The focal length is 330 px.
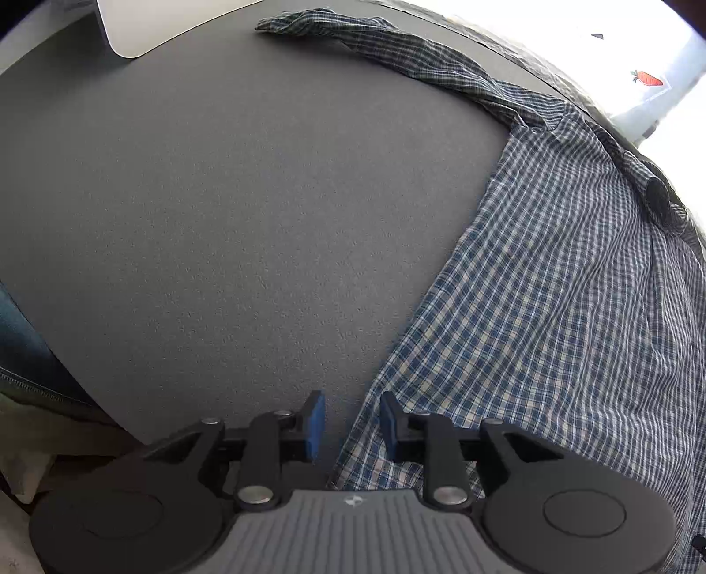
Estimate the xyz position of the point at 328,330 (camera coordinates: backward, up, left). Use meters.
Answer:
(-0.184, -0.006, 0.014)

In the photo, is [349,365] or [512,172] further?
[512,172]

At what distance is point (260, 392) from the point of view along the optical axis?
167mm

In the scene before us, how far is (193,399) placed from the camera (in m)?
0.159

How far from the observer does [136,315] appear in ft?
0.547

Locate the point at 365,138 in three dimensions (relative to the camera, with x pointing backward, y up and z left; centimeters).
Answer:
(-23.9, 14.8, -1.0)

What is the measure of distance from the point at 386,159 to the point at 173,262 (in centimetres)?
17.3

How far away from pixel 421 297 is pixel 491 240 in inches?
3.20

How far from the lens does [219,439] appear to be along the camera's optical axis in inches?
3.39

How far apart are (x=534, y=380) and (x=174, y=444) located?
208 millimetres

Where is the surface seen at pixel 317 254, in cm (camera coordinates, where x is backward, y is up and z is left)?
(-19.8, 4.0, 2.1)

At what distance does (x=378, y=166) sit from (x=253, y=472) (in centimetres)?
22.7

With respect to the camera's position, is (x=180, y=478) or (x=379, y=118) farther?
(x=379, y=118)

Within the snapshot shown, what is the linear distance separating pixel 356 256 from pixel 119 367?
16.1 cm

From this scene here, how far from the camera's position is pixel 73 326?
0.509 feet

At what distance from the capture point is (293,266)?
0.632 ft

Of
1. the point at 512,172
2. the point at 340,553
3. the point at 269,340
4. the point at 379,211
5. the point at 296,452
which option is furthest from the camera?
the point at 512,172

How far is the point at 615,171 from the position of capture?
310 mm

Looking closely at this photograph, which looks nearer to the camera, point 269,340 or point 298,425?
point 298,425

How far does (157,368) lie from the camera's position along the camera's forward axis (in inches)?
6.32

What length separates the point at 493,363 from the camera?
0.633 feet

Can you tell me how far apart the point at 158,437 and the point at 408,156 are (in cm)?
26.5

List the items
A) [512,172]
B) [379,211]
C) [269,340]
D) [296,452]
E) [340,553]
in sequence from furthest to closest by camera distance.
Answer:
1. [512,172]
2. [379,211]
3. [269,340]
4. [296,452]
5. [340,553]
